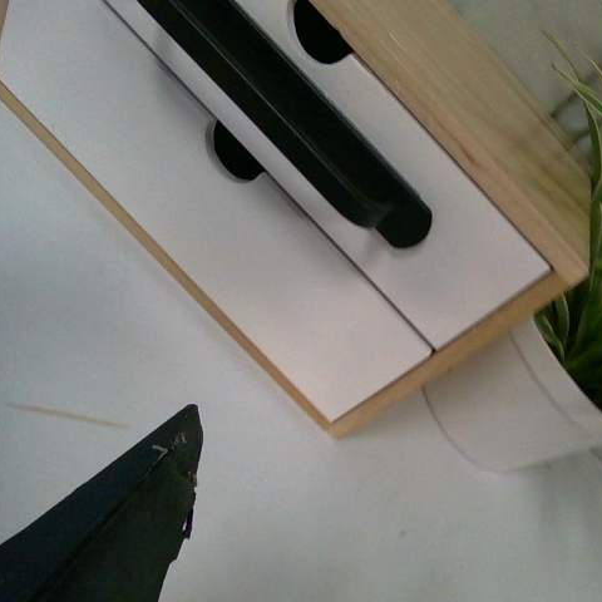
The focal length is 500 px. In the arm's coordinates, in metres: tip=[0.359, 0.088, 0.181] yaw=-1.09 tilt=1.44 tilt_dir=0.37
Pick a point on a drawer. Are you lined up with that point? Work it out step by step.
Drawer: pixel (458, 240)
Where the gripper would land if lowered straight down: below the picture
Offset right in the picture: about 0.066 m
Offset up in the picture: about 0.152 m
Picture right, in the arm's axes = (cos(yaw), sin(yaw)) = (cos(-1.09), sin(-1.09)) = (0.462, -0.887)
Picture up, in the arm's axes = (-sin(yaw), cos(yaw)) = (0.887, 0.462)
Move = offset right * picture right + offset up * picture up = 0.066 * (0.462, -0.887) + 0.152 * (0.887, 0.462) = (0.165, 0.012) m
Target = tip + move = (0.359, 0.088) + (0.165, 0.012) = (0.524, 0.100) m
Length of the move = sqrt(0.165^2 + 0.012^2) = 0.165 m
Lined up (within 0.02 m)? 0.165 >= 0.02, so no
